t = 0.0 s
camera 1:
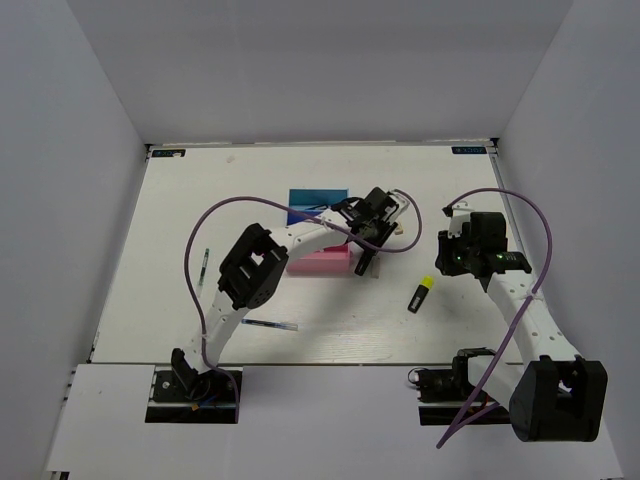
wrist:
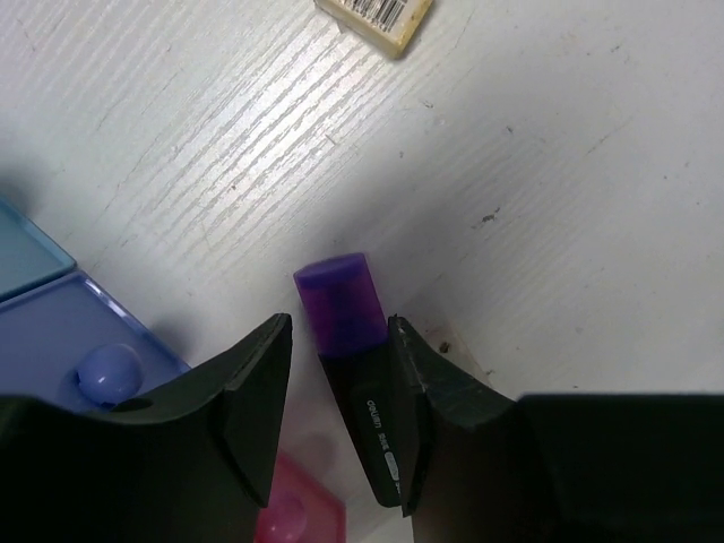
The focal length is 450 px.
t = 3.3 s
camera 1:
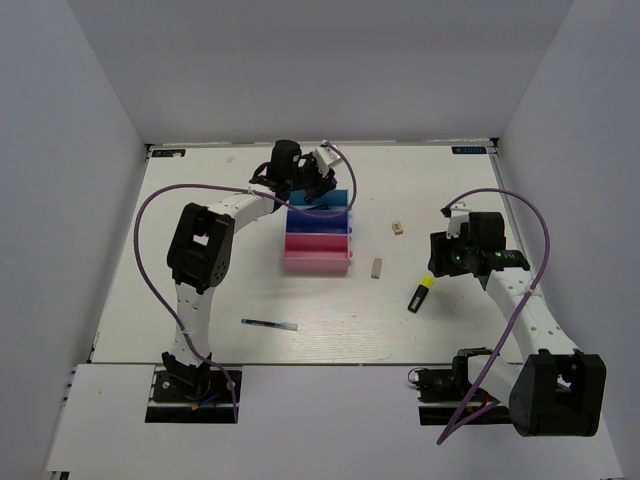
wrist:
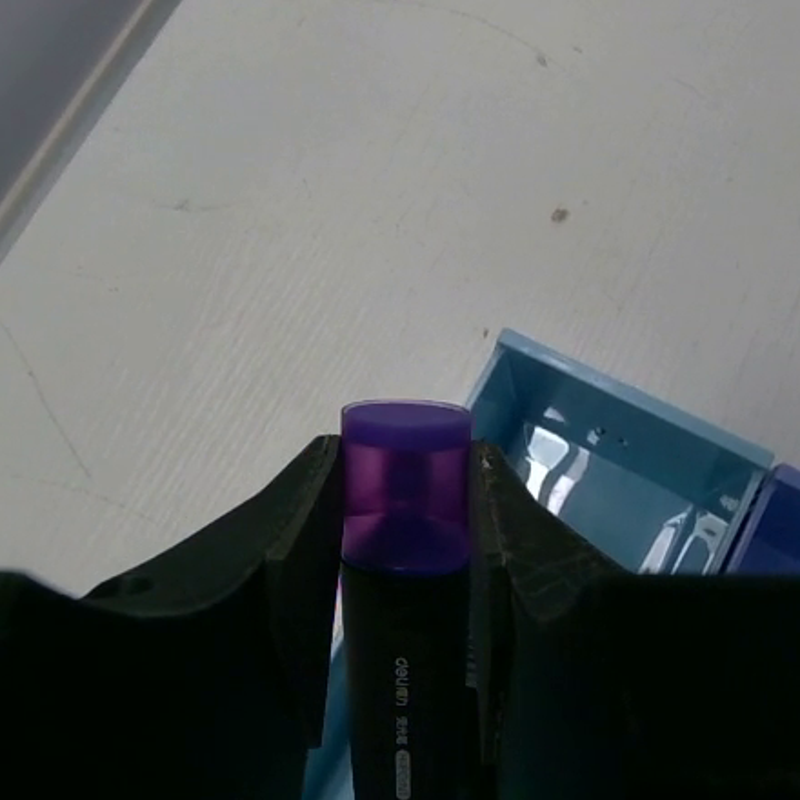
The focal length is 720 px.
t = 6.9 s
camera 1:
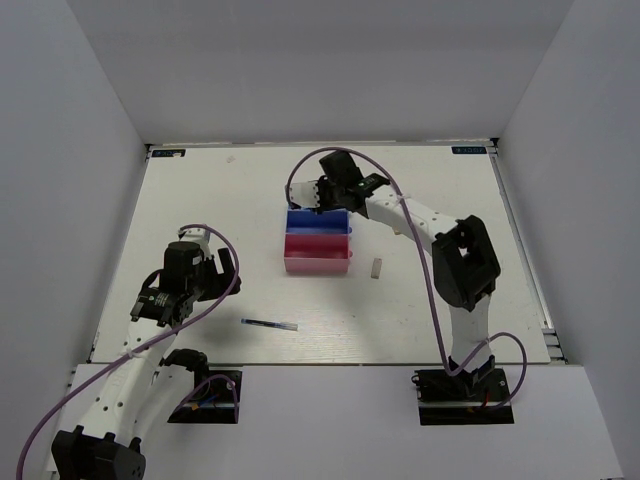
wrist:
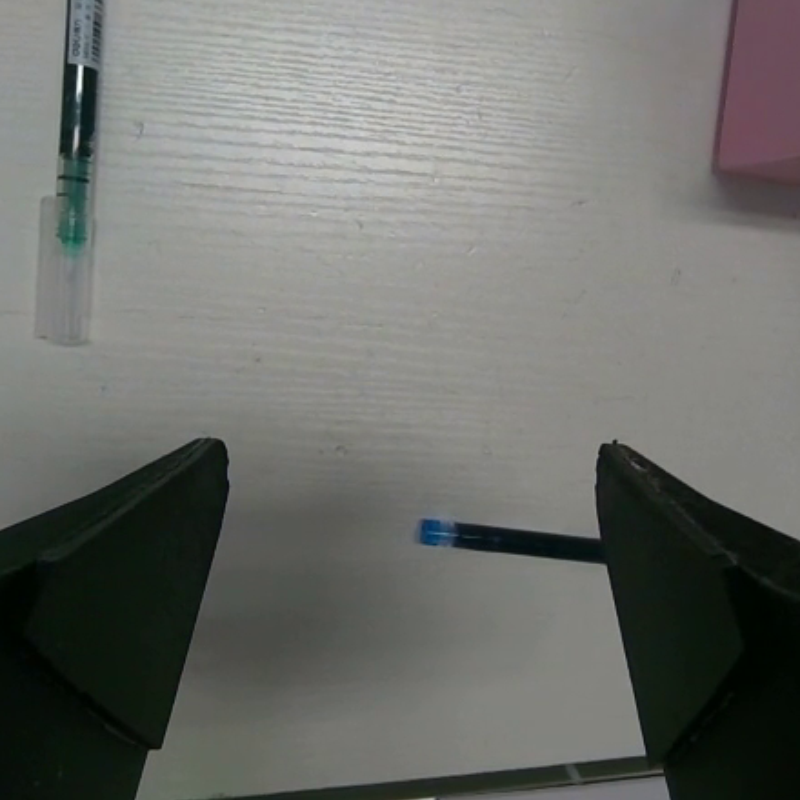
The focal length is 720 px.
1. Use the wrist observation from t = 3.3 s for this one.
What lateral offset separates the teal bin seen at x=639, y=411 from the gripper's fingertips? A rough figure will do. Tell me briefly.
Roughly 2 inches right for the teal bin seen at x=639, y=411.
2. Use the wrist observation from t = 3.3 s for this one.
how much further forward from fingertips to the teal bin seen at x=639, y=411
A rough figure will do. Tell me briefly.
1 inch more.
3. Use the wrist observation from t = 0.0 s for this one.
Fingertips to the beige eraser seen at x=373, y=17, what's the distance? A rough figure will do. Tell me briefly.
Roughly 4 inches.
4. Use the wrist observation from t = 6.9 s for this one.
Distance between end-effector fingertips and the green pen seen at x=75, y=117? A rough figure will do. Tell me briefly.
I estimate 6 inches.
